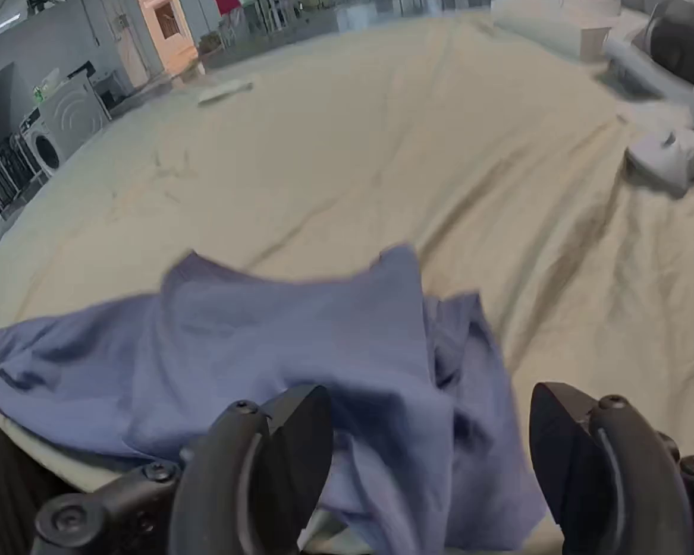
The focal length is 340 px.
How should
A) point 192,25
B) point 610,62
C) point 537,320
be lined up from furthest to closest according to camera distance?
1. point 192,25
2. point 610,62
3. point 537,320

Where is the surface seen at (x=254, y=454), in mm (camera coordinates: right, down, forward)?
(-23, 41, 72)

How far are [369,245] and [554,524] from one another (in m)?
0.219

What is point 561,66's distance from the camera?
0.377 meters

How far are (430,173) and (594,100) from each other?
25.3 centimetres

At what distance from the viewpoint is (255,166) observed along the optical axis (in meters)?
0.401

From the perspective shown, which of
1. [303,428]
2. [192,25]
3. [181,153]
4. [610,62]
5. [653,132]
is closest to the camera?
[303,428]

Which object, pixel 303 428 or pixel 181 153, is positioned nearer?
pixel 303 428

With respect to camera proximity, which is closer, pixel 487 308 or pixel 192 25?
pixel 487 308

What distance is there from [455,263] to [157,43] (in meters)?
8.542

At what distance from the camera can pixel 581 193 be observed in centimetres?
21.8

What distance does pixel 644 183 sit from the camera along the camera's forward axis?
8.01 inches

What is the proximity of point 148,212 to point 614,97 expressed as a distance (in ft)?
2.094

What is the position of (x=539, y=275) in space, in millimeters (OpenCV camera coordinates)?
(119, 0, 188)

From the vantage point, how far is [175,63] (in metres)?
5.972

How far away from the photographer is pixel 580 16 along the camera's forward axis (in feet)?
1.181

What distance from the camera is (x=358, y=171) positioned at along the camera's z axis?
32.6 centimetres

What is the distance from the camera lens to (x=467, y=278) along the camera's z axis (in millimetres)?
210

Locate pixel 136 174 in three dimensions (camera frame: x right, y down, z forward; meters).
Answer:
(-0.403, -0.175, 0.548)

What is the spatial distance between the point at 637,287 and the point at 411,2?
5.621 metres

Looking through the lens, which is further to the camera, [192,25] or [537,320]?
[192,25]

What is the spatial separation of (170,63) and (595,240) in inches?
333.82

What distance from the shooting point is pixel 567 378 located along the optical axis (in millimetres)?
150
